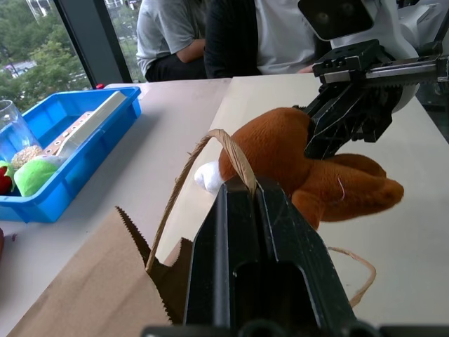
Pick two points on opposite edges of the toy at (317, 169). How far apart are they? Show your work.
Real size ≈ 8.3 cm
Edges: (259, 116), (366, 214)
Size in the image = √((366 − 259)² + (214 − 116)²) = 145 px
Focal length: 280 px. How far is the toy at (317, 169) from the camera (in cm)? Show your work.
Distance from the camera = focal length × real size ÷ size in the image = 280 × 8.3 ÷ 145 = 16.0 cm
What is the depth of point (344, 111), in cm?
16.8
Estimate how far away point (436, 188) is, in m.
0.333
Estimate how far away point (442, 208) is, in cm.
30.8
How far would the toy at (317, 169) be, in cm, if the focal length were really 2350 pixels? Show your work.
Distance from the camera = focal length × real size ÷ size in the image = 2350 × 8.3 ÷ 145 = 134.5 cm
